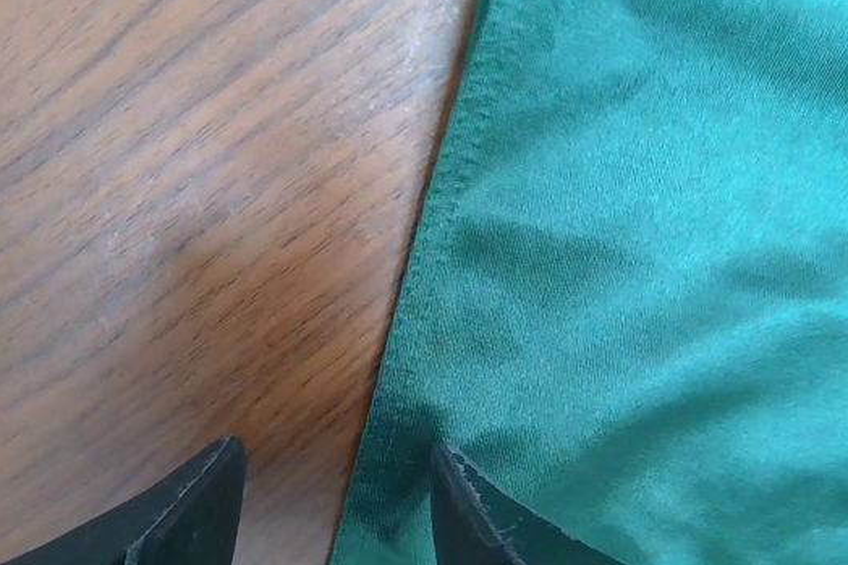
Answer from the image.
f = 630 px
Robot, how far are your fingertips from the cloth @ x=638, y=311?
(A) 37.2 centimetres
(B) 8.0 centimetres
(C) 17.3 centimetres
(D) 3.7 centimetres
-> B
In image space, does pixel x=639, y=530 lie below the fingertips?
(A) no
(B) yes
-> B
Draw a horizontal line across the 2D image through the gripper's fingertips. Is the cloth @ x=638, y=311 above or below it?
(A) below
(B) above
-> B
